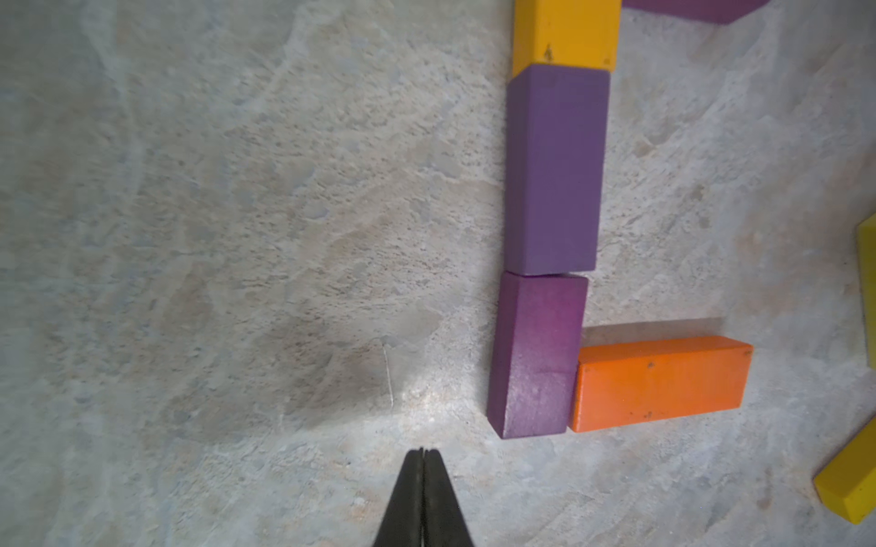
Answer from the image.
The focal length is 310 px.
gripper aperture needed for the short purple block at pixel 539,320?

31 mm

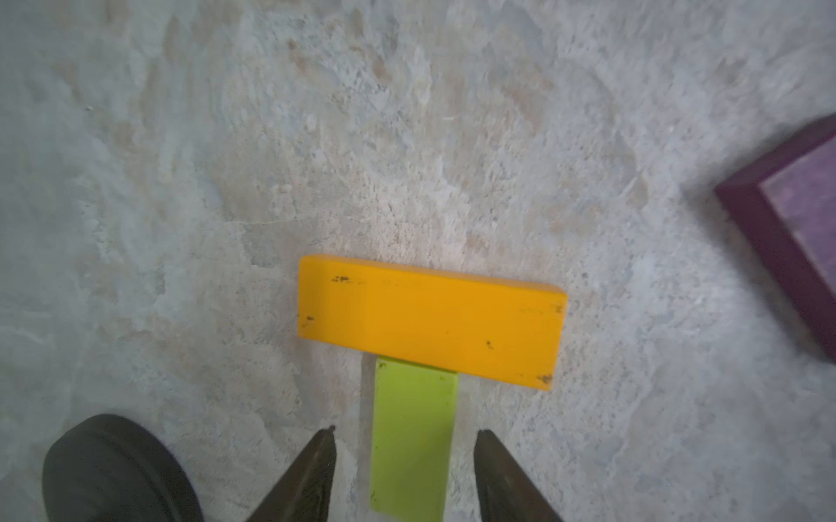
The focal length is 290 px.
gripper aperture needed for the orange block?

31 mm

